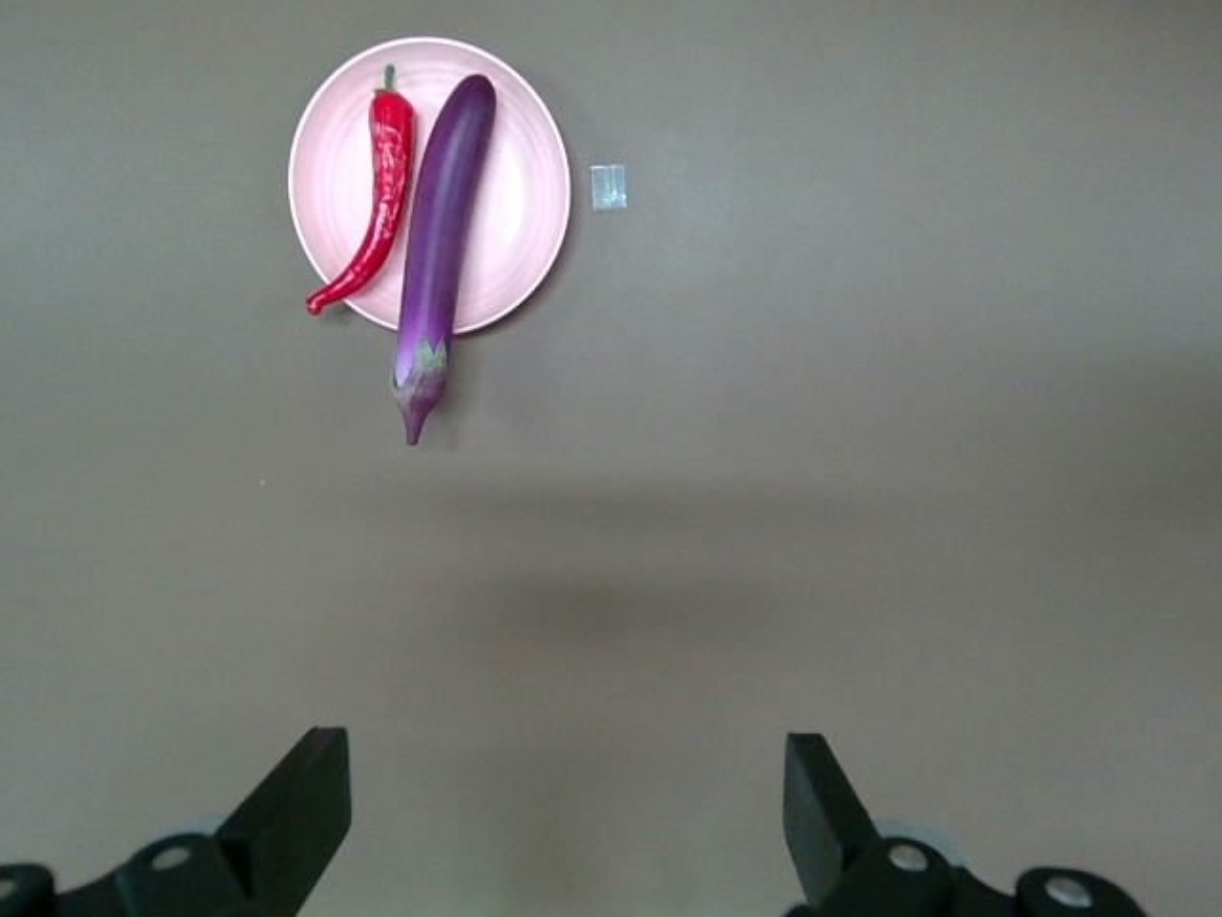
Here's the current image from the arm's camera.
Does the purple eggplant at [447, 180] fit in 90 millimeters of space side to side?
yes

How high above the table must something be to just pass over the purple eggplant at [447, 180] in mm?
~62 millimeters

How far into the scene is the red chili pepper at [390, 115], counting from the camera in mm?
~500 millimeters

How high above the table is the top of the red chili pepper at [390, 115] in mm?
~28 millimeters

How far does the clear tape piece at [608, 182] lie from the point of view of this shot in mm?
~526 millimeters

